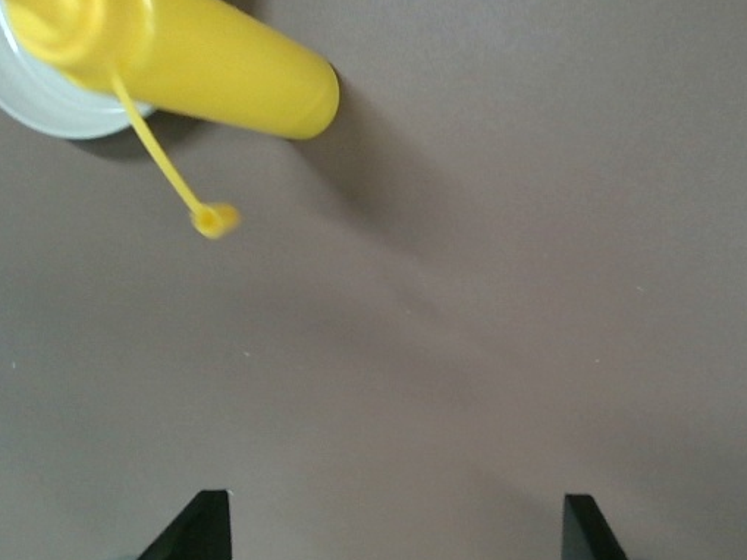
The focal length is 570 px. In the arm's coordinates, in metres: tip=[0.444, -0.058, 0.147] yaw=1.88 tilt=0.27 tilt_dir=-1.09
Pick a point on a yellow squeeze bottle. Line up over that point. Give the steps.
Yellow squeeze bottle: at (128, 30)
Where the gripper would land: (490, 367)
Gap right in the picture ≈ -0.088 m
Gap up in the picture ≈ 0.139 m
Picture right, in the arm's axes = (cos(yaw), sin(yaw)) = (cos(1.88), sin(1.88)) = (-0.304, 0.953)
Picture up, in the arm's axes = (-sin(yaw), cos(yaw)) = (-0.953, -0.304)
Move = gap right × picture right + gap up × picture up = -0.088 × (-0.304, 0.953) + 0.139 × (-0.953, -0.304) = (-0.106, -0.126) m
Goal = tip + move = (0.444, -0.058) + (-0.106, -0.126) = (0.338, -0.184) m
Length of the move = √((-0.106)² + (-0.126)²) = 0.165 m
Lined up to begin with (within 0.02 m)? 0.165 ≥ 0.02, so no
